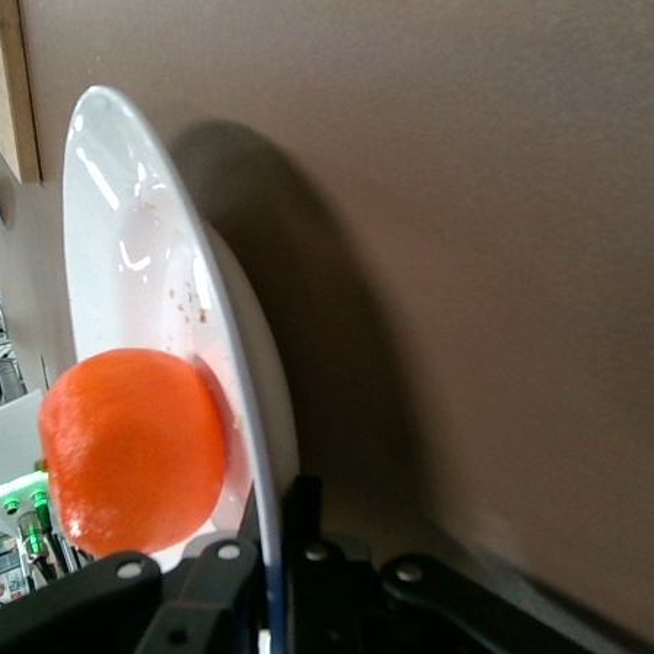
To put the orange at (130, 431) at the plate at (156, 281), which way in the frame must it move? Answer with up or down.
up
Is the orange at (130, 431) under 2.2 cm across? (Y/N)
N
